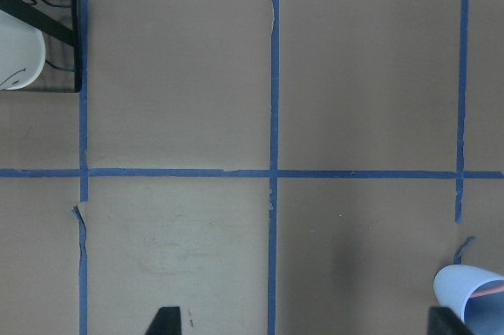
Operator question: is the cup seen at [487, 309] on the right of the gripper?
Yes.

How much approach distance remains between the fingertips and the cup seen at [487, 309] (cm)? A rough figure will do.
About 31 cm.

